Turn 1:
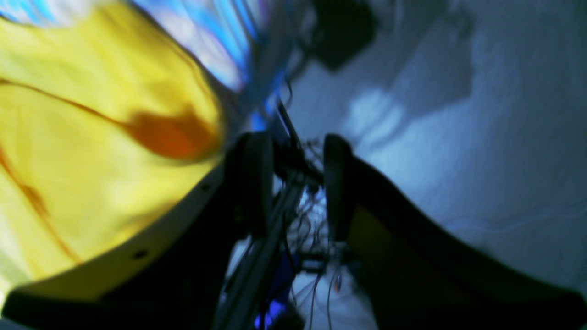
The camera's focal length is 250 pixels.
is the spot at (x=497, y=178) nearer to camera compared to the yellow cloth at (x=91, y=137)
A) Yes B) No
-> B
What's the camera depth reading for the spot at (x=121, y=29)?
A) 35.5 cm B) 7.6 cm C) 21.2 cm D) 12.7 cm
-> D
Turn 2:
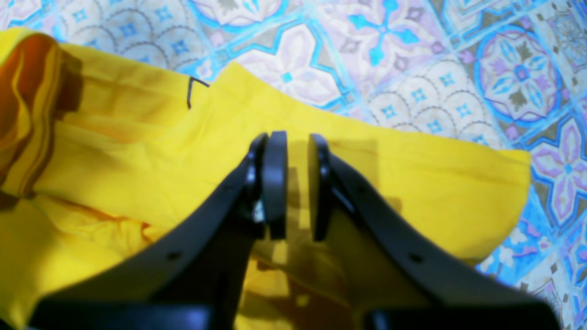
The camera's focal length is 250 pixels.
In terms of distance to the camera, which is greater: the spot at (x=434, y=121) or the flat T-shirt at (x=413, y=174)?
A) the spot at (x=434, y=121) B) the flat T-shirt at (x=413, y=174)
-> A
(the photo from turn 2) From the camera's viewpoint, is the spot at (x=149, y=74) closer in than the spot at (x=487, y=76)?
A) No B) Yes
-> B
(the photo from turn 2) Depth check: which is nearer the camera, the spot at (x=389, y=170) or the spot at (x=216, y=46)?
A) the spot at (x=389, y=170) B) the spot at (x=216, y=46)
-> A
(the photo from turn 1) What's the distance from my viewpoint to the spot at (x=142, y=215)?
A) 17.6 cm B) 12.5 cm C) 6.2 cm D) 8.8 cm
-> A
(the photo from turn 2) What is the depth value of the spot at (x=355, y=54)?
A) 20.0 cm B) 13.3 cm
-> A
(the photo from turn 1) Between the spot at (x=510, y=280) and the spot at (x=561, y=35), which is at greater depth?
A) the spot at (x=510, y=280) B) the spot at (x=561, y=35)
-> B
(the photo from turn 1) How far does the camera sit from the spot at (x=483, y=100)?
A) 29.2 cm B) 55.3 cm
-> B
